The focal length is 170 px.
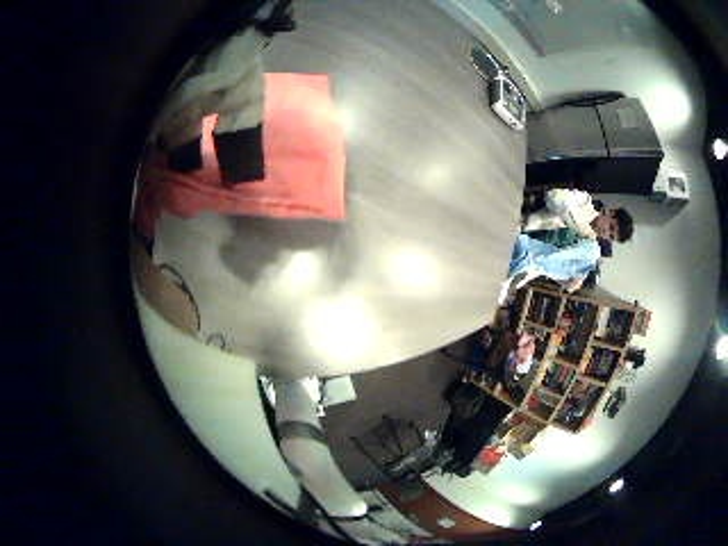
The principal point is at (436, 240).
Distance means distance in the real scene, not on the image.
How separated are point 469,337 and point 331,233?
1.938 meters

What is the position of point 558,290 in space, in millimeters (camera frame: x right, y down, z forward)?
(1241, 506, 1472)

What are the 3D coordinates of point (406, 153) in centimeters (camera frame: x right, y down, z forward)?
(-5.6, -15.9, 28.8)

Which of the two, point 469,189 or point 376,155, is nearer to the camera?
point 376,155

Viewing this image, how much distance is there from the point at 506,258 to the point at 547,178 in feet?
5.747

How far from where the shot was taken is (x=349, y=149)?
227mm

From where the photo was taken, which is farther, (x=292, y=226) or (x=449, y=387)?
(x=449, y=387)

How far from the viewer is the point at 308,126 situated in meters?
0.130

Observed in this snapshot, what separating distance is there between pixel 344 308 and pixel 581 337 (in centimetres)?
213.4

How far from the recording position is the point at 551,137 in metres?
1.698

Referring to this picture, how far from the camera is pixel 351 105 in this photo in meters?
0.214

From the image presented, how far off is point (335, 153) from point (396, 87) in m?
0.214

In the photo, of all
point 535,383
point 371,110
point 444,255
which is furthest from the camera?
point 535,383

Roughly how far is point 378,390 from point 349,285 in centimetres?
147.9

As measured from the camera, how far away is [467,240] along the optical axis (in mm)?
409

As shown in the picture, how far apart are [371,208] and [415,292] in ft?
0.585

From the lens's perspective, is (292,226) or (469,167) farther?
(469,167)

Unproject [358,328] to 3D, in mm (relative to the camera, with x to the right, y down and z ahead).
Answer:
(-135, 152, 258)

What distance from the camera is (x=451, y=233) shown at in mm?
374

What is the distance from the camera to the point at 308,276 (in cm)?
20.8

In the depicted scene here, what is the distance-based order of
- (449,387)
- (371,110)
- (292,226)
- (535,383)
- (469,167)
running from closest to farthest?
(292,226), (371,110), (469,167), (535,383), (449,387)

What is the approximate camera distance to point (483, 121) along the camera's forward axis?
1.392 ft

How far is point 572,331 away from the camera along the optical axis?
136.2cm
